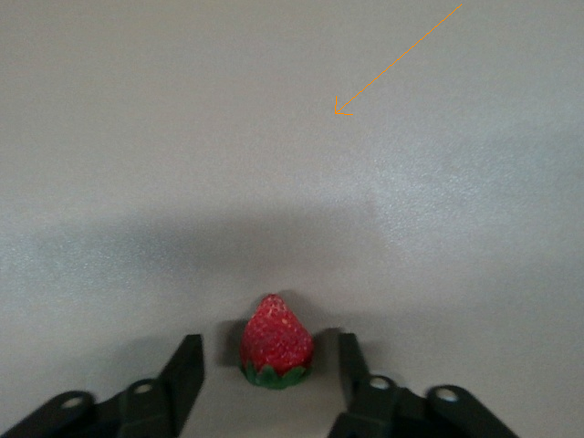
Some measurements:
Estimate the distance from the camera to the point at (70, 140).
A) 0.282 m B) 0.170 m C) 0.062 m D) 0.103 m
B
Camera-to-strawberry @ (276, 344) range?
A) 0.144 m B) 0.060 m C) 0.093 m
A
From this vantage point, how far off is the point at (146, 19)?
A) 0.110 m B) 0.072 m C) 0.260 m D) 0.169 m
D
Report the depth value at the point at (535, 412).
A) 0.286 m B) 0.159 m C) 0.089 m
B
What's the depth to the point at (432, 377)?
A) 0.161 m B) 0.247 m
A
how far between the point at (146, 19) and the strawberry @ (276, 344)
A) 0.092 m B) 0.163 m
B
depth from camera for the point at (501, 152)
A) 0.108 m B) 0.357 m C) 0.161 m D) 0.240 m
C
